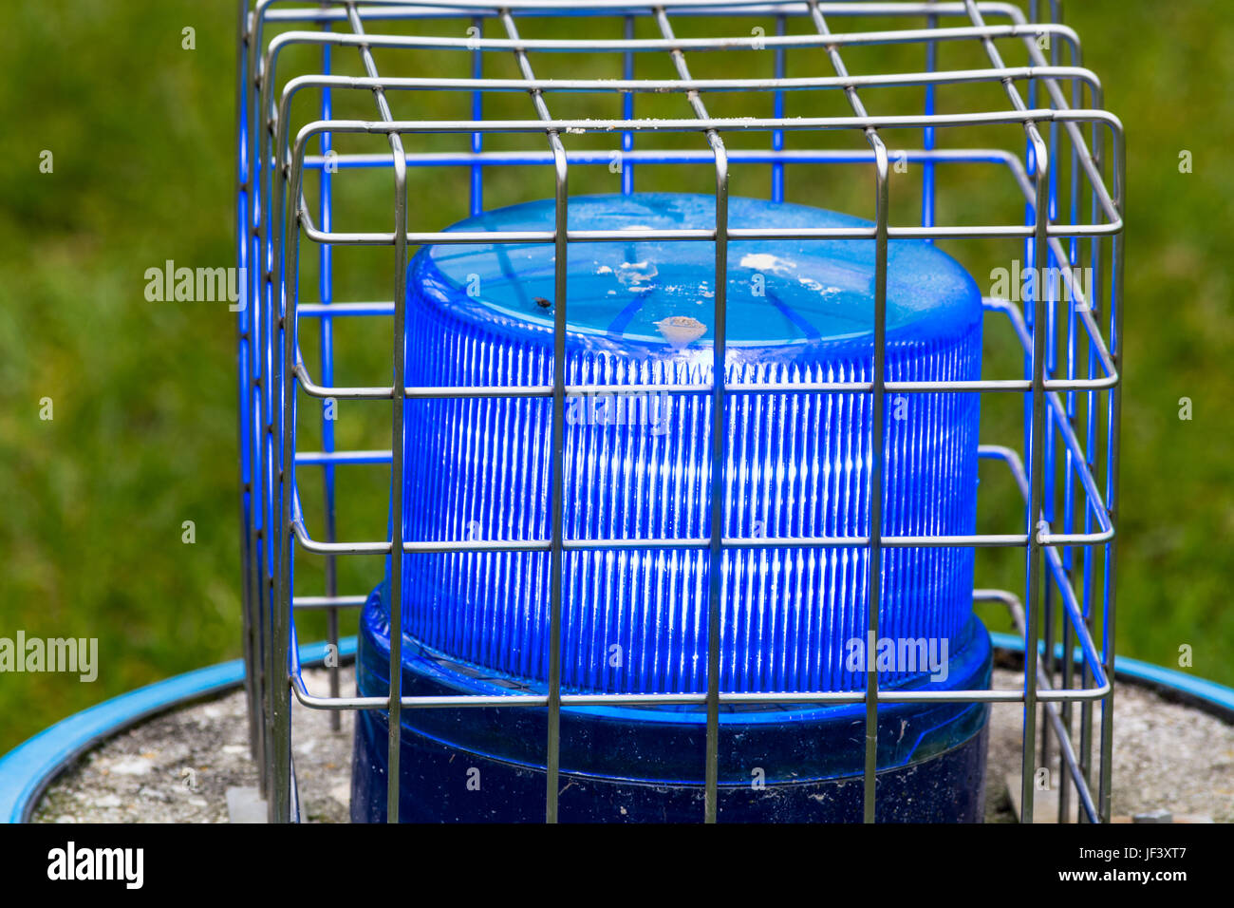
Let me know whether the ribbed blue lens at pixel (670,451) is farther from the camera than 50 centimetres. Return a boolean.

true

does the camera sit more than 100 centimetres from the horizontal metal wire at pixel (696,701)
Return a boolean.

false

Camera distance of the dark blue base at pixel (663,747)?

In this image, the depth of the dark blue base at pixel (663,747) is roughly 82.9 centimetres.

The beacon top cap is how far from the camera?

The distance from the camera to the beacon top cap is 87.1 centimetres.

For the log: distance between the dark blue base at pixel (663,747) and the ribbed blue lens at pixel (670,451)?

Measured in 3D, the distance from the dark blue base at pixel (663,747) to the ribbed blue lens at pixel (670,451) is 8.0 centimetres.

Looking at this photo, what's the depth of the surface at (507,630)?

The surface at (507,630) lies at roughly 83.9 centimetres from the camera.

